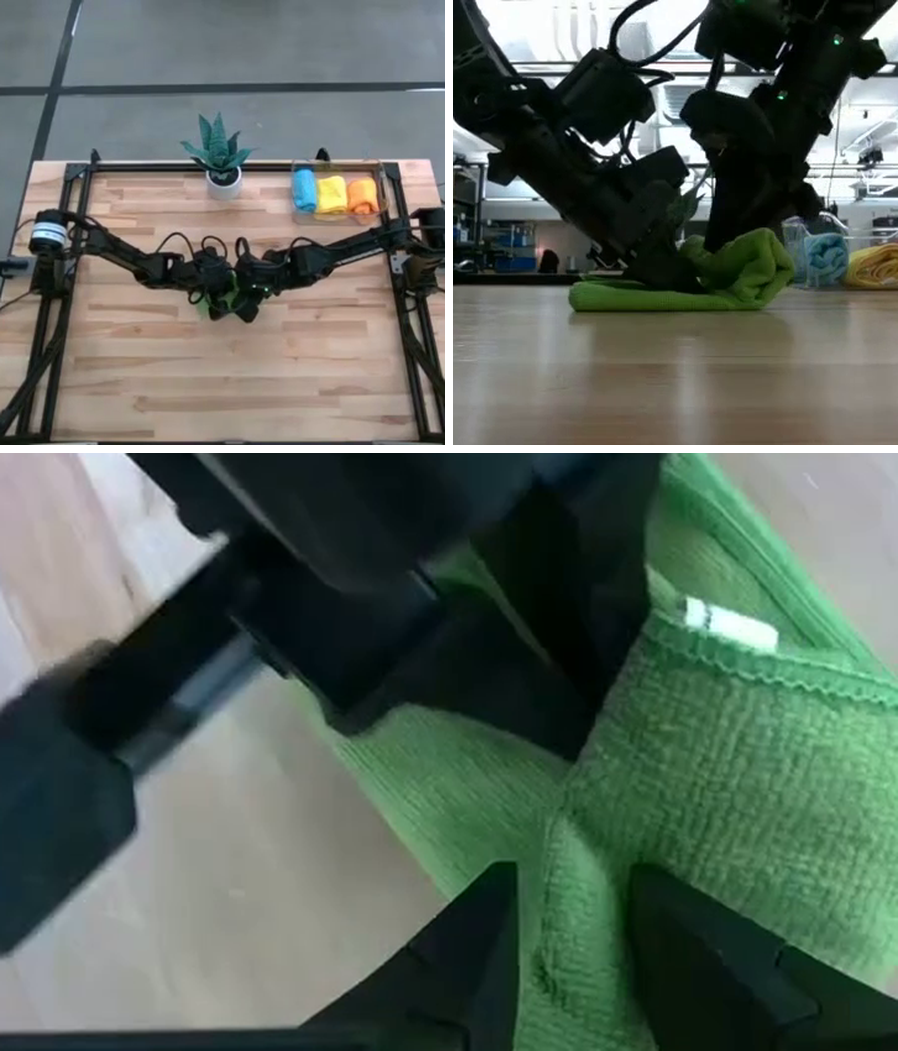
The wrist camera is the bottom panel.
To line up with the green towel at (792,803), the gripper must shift right.
